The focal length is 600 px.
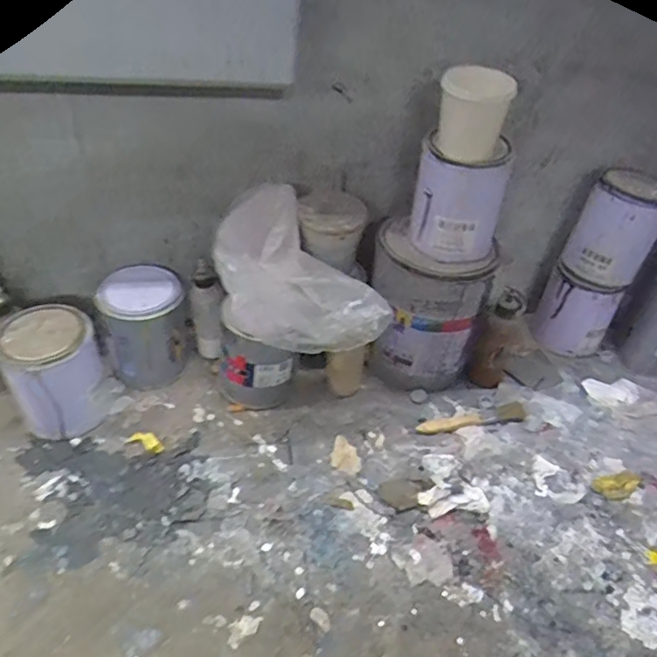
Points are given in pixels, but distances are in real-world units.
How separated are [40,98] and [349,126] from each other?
35.9 cm

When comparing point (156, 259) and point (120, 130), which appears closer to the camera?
point (120, 130)

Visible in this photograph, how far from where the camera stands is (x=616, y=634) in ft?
1.98

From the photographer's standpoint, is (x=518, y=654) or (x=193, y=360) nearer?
(x=518, y=654)

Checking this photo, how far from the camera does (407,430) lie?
2.587 feet

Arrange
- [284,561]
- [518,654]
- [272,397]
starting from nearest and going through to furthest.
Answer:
[518,654] → [284,561] → [272,397]

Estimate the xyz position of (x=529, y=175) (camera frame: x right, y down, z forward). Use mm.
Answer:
(286, -218, 847)

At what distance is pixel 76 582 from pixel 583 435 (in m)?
0.64

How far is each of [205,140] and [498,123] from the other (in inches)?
13.84

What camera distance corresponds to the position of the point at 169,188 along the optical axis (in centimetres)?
77.6

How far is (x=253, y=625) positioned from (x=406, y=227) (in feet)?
1.66

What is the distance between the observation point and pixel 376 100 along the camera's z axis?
73.1cm

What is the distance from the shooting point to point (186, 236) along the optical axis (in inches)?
32.26

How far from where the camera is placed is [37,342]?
681mm

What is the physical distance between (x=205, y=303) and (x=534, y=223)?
50.3cm

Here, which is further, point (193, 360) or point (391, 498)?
point (193, 360)

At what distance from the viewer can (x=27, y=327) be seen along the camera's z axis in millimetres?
699

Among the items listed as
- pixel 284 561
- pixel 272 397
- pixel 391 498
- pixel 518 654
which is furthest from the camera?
pixel 272 397

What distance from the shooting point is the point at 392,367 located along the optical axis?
0.83 m

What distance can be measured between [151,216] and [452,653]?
62.2 cm

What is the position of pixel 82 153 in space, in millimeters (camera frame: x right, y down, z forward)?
(-296, -211, 717)

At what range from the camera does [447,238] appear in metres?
0.72

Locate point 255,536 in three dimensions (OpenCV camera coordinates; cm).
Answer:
(-8.1, 23.2, 66.5)
